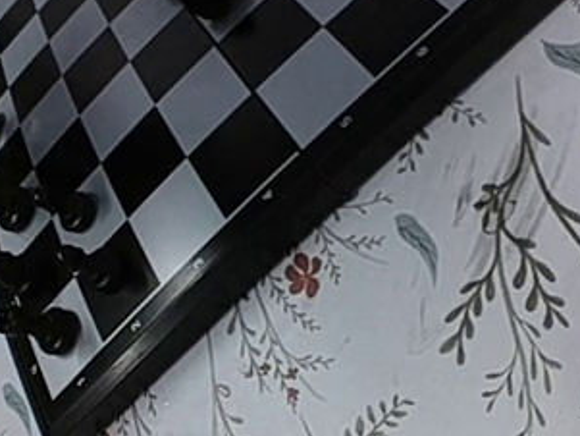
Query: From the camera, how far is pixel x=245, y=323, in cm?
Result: 21 centimeters or so.
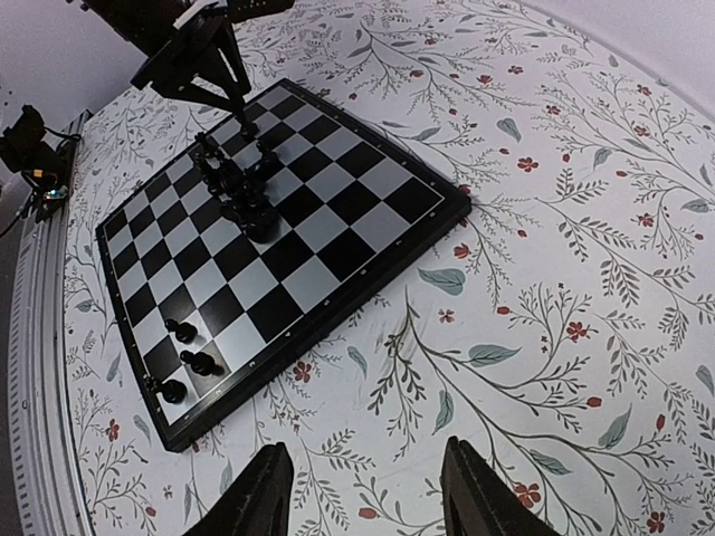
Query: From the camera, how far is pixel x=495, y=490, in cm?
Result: 7 centimeters or so.
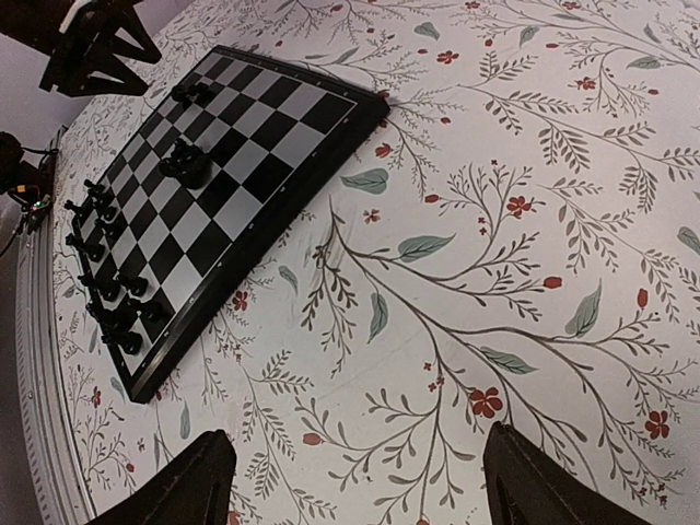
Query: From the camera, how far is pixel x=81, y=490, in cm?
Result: 24 centimeters or so.
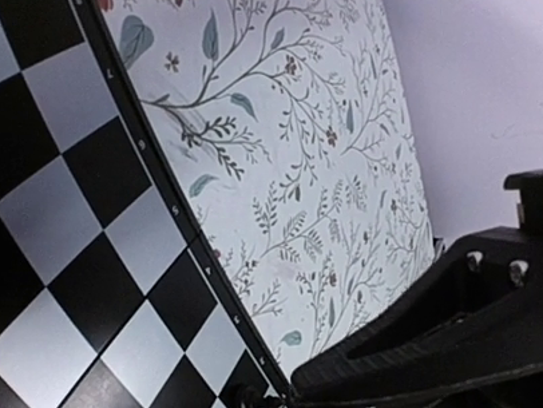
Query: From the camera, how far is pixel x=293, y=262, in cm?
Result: 30 centimeters or so.
